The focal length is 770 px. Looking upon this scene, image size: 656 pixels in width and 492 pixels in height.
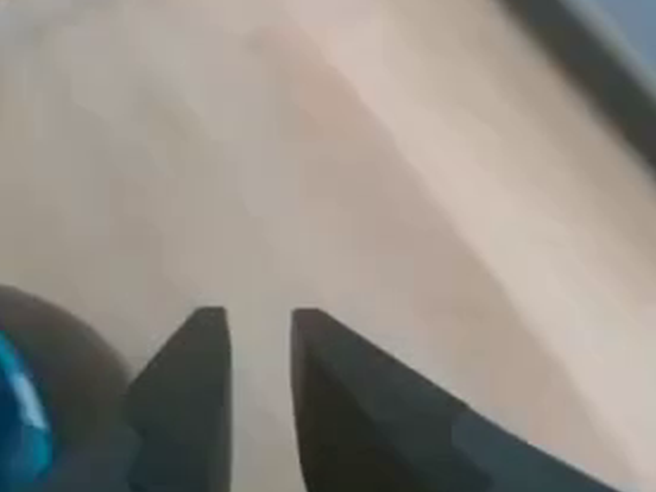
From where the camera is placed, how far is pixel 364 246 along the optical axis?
1.389 feet

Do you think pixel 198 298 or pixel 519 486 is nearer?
pixel 519 486

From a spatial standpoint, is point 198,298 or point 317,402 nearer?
point 317,402

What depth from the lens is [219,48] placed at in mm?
454

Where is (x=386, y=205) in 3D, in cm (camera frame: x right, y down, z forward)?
(2.9, -2.2, 43.0)

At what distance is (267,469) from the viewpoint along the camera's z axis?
0.39 metres

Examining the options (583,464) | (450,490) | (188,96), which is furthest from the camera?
(188,96)

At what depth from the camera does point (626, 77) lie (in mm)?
435

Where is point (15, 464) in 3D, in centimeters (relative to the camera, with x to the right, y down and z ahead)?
(-10.0, 7.1, 23.6)

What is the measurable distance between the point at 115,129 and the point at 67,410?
0.32m

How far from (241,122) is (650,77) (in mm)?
214

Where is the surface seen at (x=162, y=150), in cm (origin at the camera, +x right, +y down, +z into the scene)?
(-9.5, -5.5, 43.5)

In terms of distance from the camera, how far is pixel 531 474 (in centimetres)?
6.8

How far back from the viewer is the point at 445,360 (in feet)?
1.34

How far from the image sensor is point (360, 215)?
0.43 m

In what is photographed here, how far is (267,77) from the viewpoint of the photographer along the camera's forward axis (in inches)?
17.69

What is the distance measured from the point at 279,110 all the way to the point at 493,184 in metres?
0.12

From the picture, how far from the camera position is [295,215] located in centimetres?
42.7

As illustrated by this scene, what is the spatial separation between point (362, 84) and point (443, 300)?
0.426ft

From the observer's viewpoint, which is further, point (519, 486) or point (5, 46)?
point (5, 46)

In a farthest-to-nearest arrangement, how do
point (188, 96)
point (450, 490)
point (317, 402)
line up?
1. point (188, 96)
2. point (317, 402)
3. point (450, 490)

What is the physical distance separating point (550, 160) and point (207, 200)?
0.602 ft
